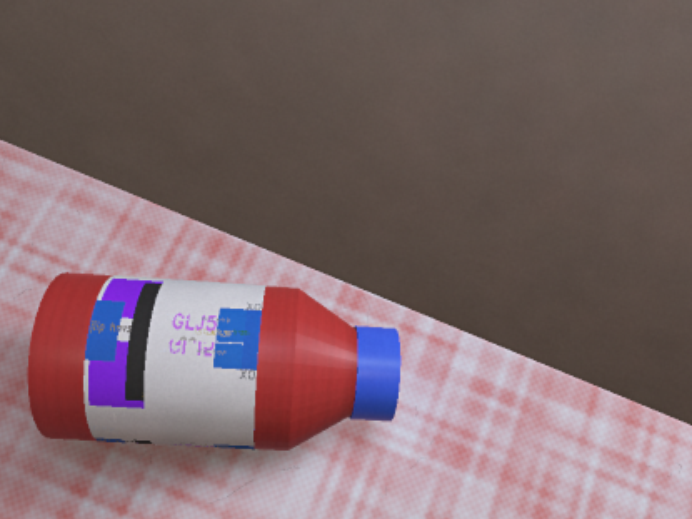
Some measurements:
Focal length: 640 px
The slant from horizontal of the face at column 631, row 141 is 90 degrees.
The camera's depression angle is 64 degrees.
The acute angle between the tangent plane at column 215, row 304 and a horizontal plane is 27 degrees.
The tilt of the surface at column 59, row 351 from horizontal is 14 degrees.
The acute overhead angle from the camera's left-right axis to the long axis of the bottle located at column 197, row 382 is 2 degrees.
